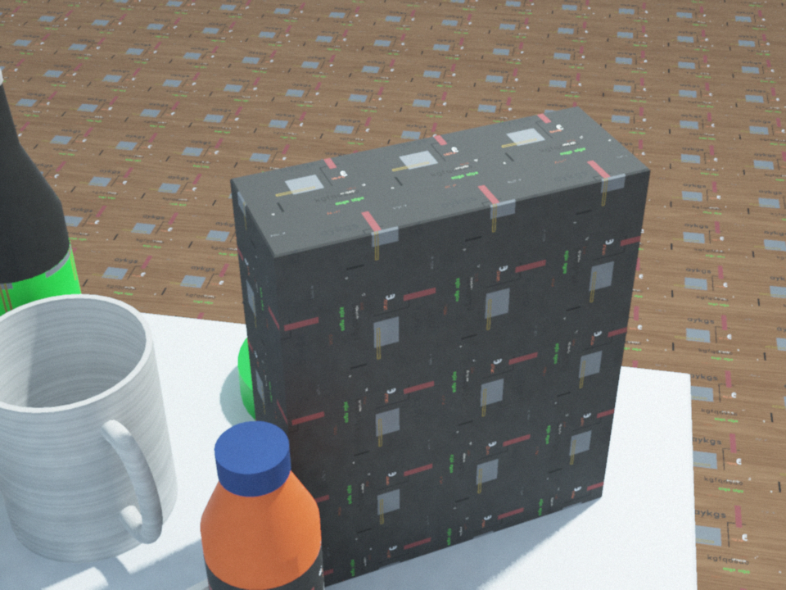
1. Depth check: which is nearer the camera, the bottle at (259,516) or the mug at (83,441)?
bottle
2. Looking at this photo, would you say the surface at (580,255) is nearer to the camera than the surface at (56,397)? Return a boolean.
true
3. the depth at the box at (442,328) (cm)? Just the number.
51.0
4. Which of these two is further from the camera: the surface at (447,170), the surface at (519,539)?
surface at (519,539)
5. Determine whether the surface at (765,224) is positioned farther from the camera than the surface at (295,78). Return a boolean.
false
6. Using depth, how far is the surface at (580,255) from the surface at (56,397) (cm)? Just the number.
30.4
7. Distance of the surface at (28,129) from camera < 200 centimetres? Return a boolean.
false
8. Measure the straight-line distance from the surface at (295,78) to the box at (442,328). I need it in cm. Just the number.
246.1
